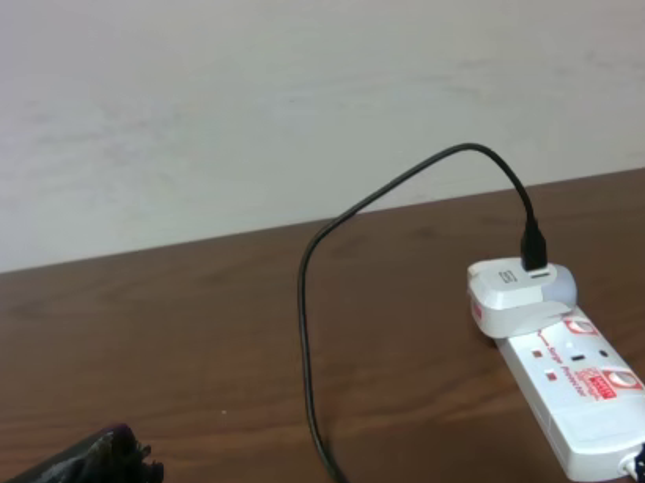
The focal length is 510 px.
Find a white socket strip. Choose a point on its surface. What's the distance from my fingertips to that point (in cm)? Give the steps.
Where the fingertips would meet: at (384, 468), depth ≈ 9.5 cm
White socket strip: at (598, 411), depth ≈ 28.0 cm
Forward = object depth − fingertip depth = 28.0 − 9.5 = 18.5 cm
Right of the fingertips ≈ 11.8 cm
Down from the fingertips ≈ 3.7 cm
Distance = √(forward² + right² + down²) = √(18.5² + 11.8² + 3.7²) = 22.3 cm
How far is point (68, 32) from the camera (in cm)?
49.1
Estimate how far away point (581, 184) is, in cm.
61.9
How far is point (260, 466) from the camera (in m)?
0.305
